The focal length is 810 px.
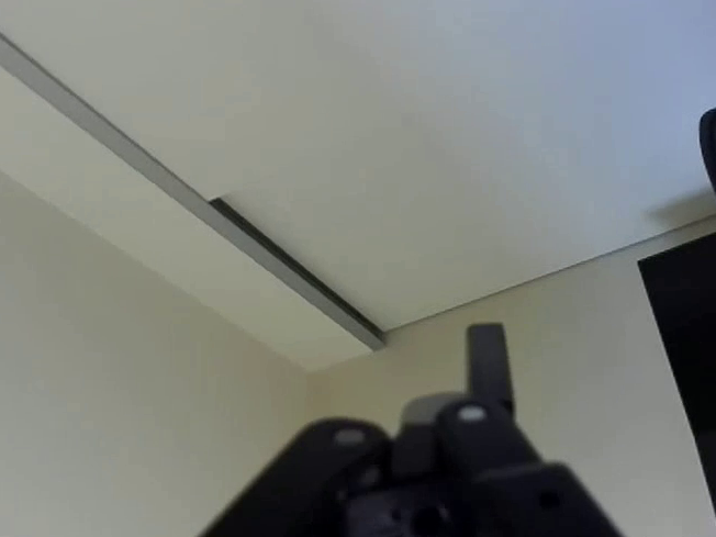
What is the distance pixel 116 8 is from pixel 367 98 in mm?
629

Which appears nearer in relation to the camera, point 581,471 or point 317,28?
point 317,28

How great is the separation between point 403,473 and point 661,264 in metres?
2.600

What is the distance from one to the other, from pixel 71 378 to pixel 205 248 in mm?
570

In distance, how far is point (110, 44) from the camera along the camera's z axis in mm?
2099

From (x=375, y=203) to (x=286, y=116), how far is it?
1.433 ft

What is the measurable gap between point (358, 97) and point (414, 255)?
740 mm

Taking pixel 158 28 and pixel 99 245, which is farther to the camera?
pixel 99 245

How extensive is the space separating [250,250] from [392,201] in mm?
515

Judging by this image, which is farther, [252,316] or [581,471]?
[252,316]

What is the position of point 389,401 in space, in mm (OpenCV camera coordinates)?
(121, 500, 3017)

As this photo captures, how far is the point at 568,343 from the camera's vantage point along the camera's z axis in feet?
8.778

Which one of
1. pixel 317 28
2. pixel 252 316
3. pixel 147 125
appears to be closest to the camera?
pixel 317 28

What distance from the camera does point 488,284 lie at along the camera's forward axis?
2.908m

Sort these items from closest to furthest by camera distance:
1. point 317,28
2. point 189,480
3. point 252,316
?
point 317,28 < point 189,480 < point 252,316

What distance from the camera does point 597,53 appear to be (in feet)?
6.671

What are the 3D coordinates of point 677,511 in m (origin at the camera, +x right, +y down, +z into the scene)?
(0.906, 0.693, 2.170)

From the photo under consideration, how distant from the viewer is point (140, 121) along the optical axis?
2311mm

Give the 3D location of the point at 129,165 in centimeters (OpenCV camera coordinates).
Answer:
(-63.3, -28.8, 240.4)

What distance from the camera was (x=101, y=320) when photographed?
2584 mm

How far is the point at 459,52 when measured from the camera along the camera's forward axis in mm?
2047

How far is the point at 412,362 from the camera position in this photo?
3046 mm

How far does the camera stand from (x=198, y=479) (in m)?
2.655
